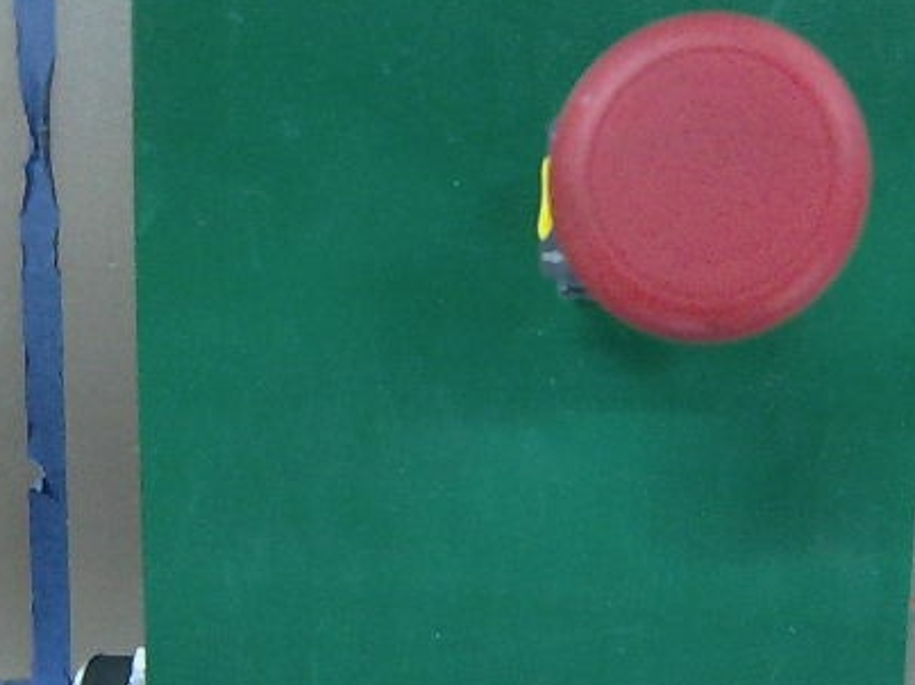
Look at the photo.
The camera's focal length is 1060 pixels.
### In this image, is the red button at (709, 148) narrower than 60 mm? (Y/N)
Y.

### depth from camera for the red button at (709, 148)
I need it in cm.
I'd estimate 14.0 cm.

